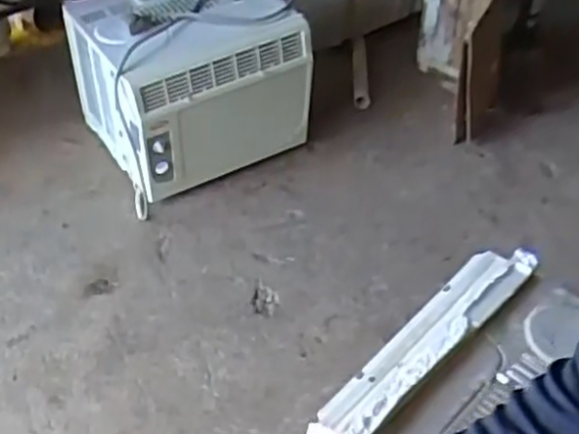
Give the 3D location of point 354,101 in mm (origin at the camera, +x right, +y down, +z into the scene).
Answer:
(143, -265, 1798)

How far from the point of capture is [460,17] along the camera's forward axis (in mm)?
1764

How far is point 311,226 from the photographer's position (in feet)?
5.045

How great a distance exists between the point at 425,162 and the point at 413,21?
0.525 m

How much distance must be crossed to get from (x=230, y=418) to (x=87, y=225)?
542 millimetres

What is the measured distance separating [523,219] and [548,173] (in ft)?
0.747

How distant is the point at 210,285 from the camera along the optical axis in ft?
4.609

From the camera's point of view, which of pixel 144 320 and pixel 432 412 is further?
pixel 144 320

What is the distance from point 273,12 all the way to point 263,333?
64.8 cm

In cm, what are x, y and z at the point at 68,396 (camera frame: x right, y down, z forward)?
(-38.3, 31.1, 119.9)

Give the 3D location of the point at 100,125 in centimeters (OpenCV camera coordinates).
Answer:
(-42.6, -20.6, 162.0)

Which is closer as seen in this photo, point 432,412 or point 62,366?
point 432,412

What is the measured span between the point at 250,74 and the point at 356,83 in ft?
1.307

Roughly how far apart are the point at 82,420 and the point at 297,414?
368 mm

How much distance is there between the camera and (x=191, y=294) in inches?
54.49

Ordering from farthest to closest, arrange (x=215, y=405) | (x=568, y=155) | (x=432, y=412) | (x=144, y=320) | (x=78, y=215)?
(x=568, y=155) > (x=78, y=215) > (x=144, y=320) > (x=215, y=405) > (x=432, y=412)

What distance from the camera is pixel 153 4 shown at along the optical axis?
153.4cm

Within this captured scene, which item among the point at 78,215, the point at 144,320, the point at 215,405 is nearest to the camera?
the point at 215,405

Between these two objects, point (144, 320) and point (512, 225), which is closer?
point (144, 320)

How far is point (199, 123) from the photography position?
147.4cm

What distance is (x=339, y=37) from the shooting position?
193.2cm

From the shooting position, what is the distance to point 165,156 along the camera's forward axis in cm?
146.3

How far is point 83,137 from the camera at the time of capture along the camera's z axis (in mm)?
1702
